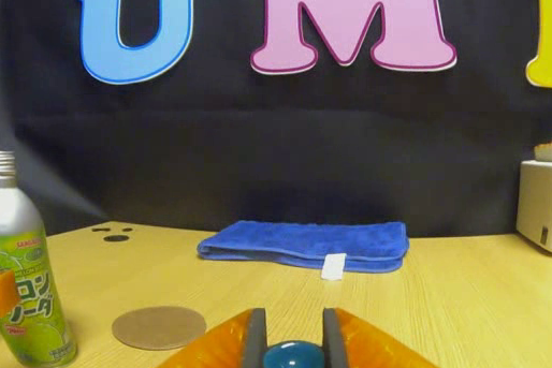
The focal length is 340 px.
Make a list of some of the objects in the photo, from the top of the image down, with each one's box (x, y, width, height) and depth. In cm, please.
1. blue towel: [198, 221, 210, 52]; 53.0 cm
2. round brown coaster: [112, 306, 94, 44]; 29.9 cm

